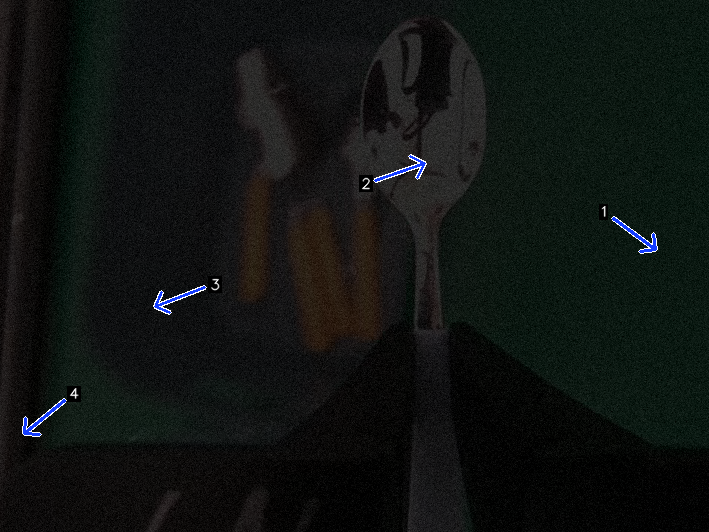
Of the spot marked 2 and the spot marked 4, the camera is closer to the spot marked 2.
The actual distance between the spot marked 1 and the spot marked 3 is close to 33.5 centimeters.
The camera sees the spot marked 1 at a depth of 29.6 centimeters.
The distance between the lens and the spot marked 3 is 33.5 centimeters.
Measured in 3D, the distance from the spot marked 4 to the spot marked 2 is 49.7 centimeters.
